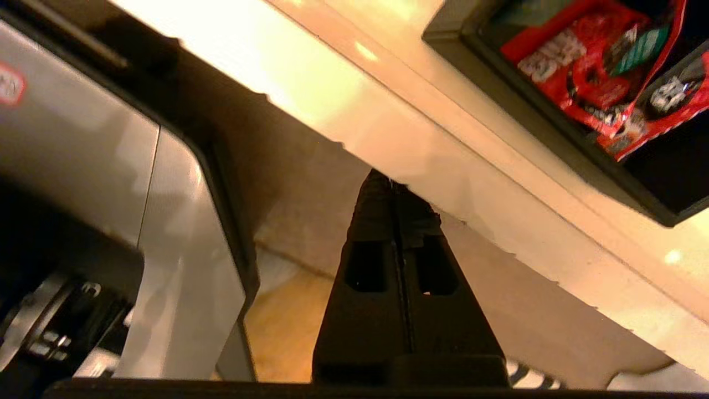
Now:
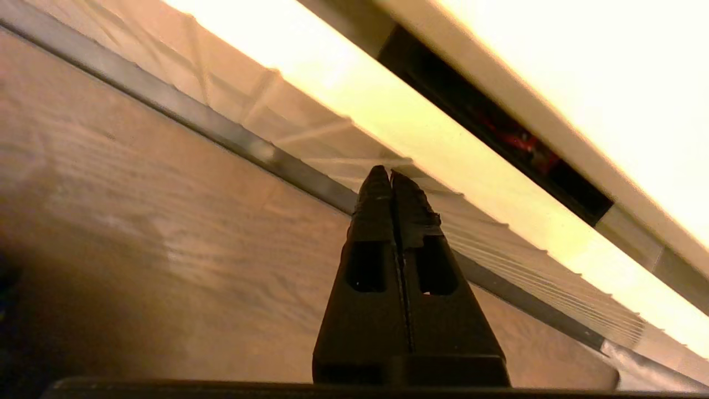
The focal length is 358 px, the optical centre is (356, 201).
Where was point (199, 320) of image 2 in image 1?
[313, 142]
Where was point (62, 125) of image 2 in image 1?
out of view
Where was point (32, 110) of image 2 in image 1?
out of view
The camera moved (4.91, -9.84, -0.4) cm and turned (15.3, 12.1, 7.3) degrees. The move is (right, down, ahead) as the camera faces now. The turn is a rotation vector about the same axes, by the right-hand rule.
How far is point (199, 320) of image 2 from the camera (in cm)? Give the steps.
Match in image 1: (313, 142)
Lens distortion: small
With the camera's turn undone = (313, 142) rotated by (-15.3, -12.1, -7.3) degrees = (232, 249)
Shift in y = 249 − 320 = -71 px
Pixels from centre = 249 − 201 = 48 px
Depth = (focal length × move down − pixels from centre × move ahead) ÷ shift = (358 × (-9.84) − 48 × (-0.4)) ÷ (-71) = (-3522.72 − (-19.2)) ÷ (-71) = -3503.52 ÷ (-71) = 49.3 cm
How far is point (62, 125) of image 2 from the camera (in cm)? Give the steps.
Match in image 1: out of view, so can't triangulate
Estimated depth ≈ 42.3 cm
